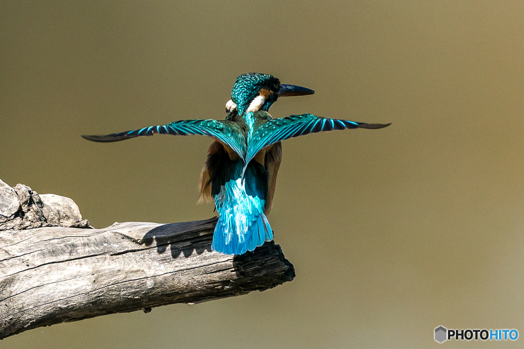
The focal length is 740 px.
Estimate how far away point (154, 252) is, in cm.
52.1
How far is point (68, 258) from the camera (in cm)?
51.4
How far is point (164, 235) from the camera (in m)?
0.528
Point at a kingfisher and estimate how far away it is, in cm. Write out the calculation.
Position in the image: (245, 156)
Edges: (212, 248), (283, 85)
Size in pixels = √((283 - 212)² + (248 - 85)²) = 178 px
True size ≈ 12.8 cm
Distance = focal length × true size / size in pixels = 740 × 12.8 / 178 = 53.2 cm
